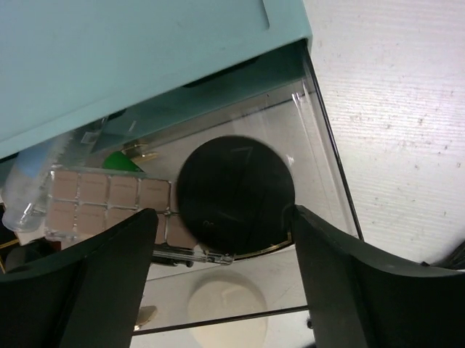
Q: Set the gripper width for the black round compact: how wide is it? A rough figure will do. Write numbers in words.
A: three inches
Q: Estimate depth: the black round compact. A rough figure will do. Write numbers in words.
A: six inches
